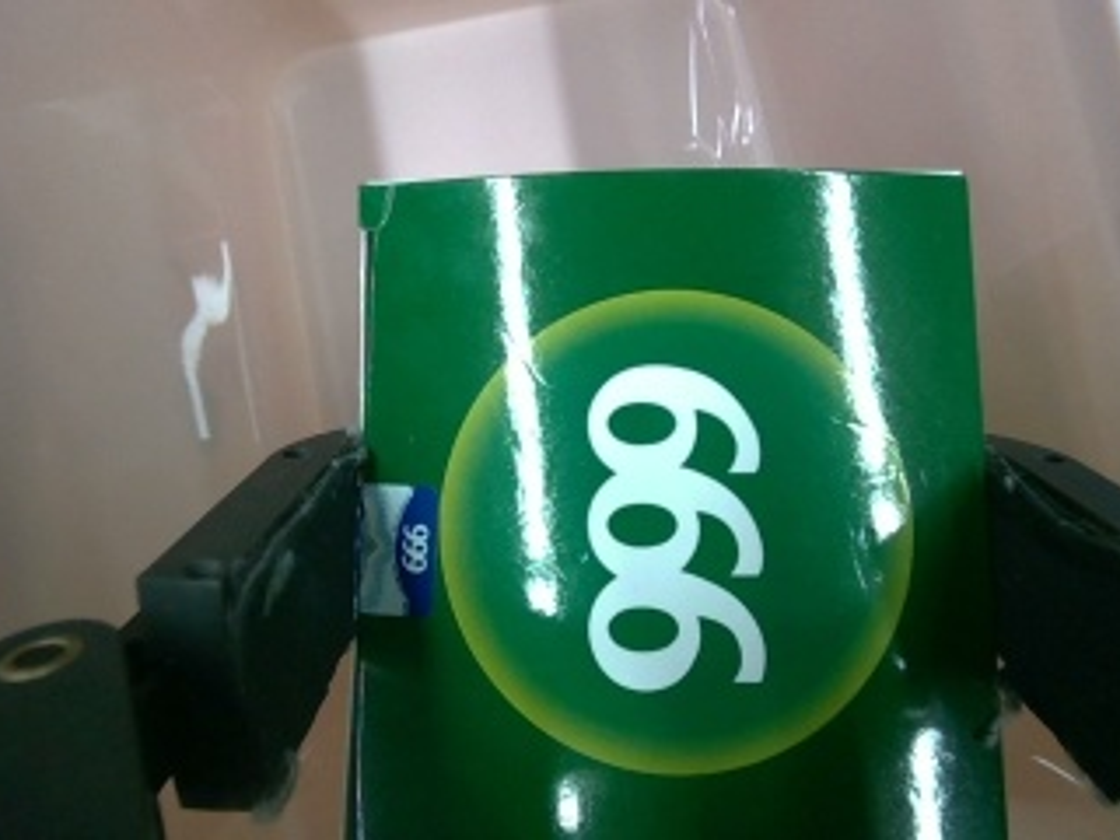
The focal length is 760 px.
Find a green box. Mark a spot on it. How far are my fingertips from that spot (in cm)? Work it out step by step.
Where the fingertips would meet: pixel (649, 477), depth ≈ 11.2 cm
Green box: pixel (670, 344), depth ≈ 8.6 cm
Forward = object depth - fingertip depth = 8.6 - 11.2 = -2.6 cm
Right of the fingertips ≈ 0.0 cm
Down from the fingertips ≈ -1.7 cm
Total distance = √(forward² + right² + down²) = √((-2.6)² + 0.0² + (-1.7)²) = 3.1 cm
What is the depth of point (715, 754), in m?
0.083
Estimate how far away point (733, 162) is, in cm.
22.3
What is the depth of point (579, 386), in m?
0.087
